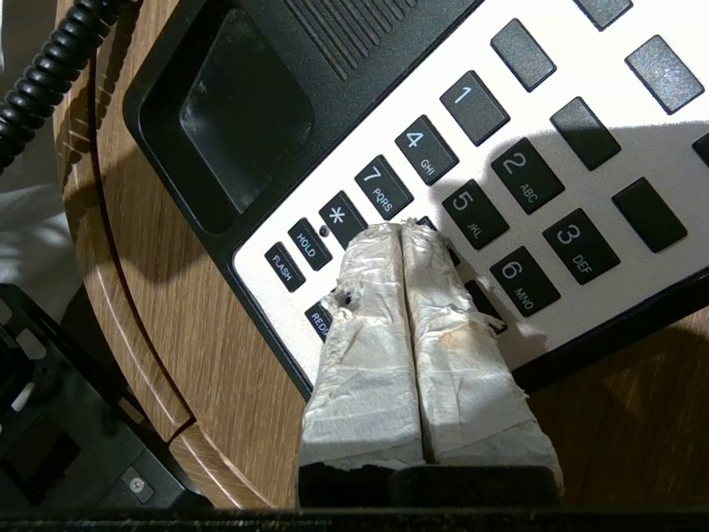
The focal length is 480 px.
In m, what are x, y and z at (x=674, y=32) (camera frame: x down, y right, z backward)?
(-0.044, 0.060, -0.088)

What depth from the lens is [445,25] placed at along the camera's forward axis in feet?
0.349

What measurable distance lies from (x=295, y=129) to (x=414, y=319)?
76 millimetres

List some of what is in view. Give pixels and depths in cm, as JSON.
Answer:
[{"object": "keys", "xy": [474, 215], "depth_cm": 11.4}]

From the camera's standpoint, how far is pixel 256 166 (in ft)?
0.503

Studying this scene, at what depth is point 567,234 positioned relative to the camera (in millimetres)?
105

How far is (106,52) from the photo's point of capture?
20.5 cm

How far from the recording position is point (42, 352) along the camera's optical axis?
390 millimetres

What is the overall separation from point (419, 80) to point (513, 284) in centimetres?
5.3

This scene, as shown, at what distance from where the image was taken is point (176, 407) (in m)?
0.204

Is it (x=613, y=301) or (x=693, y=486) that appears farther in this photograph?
(x=693, y=486)

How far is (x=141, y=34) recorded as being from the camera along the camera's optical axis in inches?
7.55

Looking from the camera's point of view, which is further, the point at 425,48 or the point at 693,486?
the point at 693,486

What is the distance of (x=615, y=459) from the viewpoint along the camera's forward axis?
14.8 cm

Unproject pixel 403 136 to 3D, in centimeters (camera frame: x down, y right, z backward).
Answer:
(-3.2, 1.2, -11.7)

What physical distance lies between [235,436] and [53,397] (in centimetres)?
27.5

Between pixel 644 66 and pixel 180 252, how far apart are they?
0.560 ft

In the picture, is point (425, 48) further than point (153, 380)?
No
